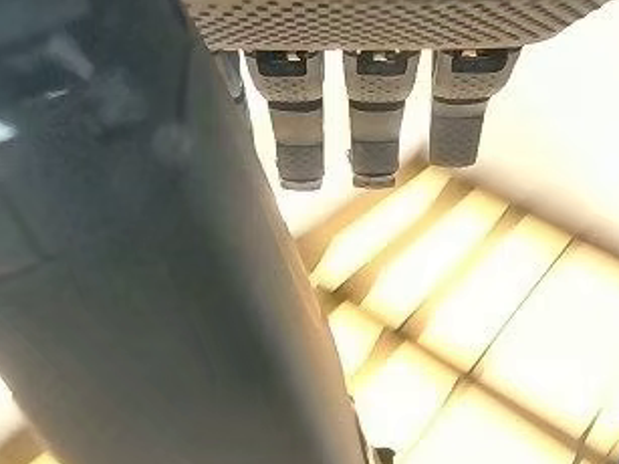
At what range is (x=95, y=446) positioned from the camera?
65 mm

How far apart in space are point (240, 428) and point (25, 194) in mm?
33

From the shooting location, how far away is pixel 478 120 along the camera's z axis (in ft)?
0.549

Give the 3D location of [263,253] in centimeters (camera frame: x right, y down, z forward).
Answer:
(-0.5, 0.2, 6.2)

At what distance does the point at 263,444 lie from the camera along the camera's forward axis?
69 millimetres

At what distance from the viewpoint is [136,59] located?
51mm

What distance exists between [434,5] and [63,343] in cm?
6.0

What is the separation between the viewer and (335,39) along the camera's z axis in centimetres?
9.3

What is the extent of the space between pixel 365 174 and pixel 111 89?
172 mm

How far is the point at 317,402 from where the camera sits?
0.070 m

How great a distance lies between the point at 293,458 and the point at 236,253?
28mm

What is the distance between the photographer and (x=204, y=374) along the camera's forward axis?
0.062m

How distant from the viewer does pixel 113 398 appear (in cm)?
6.2

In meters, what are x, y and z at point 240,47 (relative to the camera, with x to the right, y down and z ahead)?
(-0.010, -0.027, 0.094)

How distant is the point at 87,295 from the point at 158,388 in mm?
13

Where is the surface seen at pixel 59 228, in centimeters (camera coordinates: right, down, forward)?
(-2.1, 0.0, 5.3)

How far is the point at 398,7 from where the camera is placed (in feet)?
0.269
